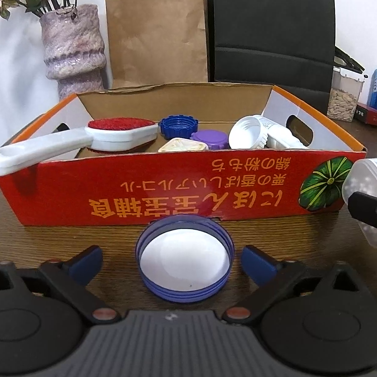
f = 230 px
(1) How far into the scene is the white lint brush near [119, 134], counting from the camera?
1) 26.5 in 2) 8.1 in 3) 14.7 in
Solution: 2
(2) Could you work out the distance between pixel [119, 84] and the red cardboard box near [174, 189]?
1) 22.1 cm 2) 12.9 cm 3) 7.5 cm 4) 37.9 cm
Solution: 4
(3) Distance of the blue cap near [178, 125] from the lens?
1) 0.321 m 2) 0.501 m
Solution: 1
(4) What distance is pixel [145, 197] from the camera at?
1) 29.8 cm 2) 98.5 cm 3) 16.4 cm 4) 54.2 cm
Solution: 3
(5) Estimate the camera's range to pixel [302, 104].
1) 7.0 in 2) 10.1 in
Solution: 2
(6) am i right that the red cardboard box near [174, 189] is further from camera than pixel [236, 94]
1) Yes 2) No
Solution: 2
